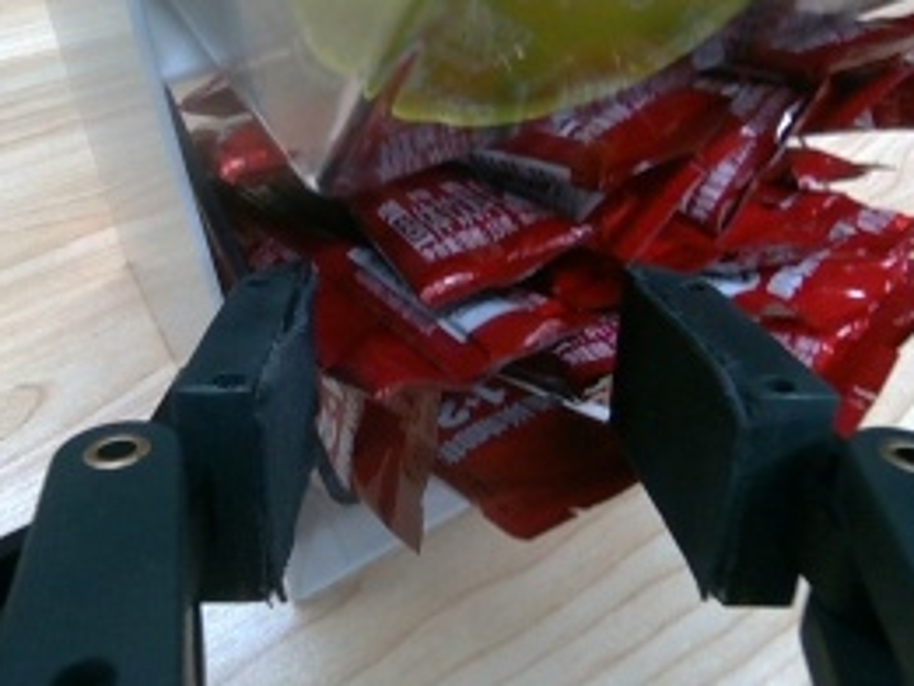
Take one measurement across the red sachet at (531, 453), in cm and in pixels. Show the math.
Actual span ≈ 1.8 cm
Edges: (495, 522), (558, 405)
Span in pixels = √((558 - 495)² + (522 - 405)²) = 133 px
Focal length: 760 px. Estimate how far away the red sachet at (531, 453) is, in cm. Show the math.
Depth = focal length · actual span / span in pixels = 760 · 1.8 / 133 = 10.3 cm
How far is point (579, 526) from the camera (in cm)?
19.9
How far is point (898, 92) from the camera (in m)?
0.147
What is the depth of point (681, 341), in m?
0.080
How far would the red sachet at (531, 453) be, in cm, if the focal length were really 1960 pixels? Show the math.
Depth = focal length · actual span / span in pixels = 1960 · 1.8 / 133 = 26.5 cm
